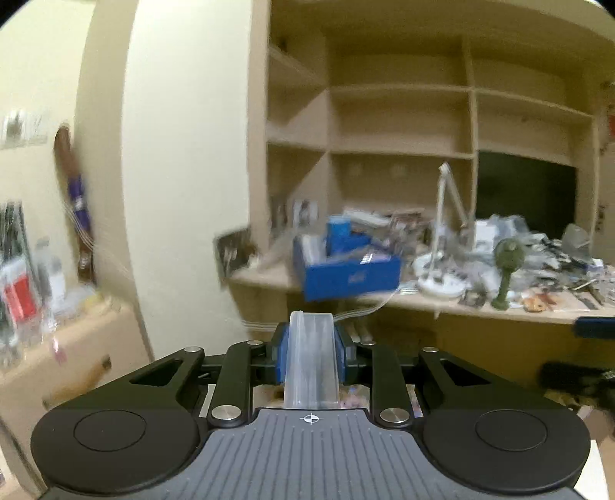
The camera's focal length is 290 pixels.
(1) Find the distance between pixel [161, 302] and the camera.
Solution: About 65.7 cm from the camera.
(2) Find the depth of pixel [381, 132].
Solution: Close to 148.6 cm.
(3) Depth comparison between pixel [416, 475] and pixel [347, 83]: which is farther?
Solution: Pixel [347, 83] is the more distant one.
(4) Estimate how far from the lens pixel [304, 21] is.
Solution: Looks like 105.1 cm.
(5) depth of pixel [545, 167]
Solution: Maybe 111.1 cm.
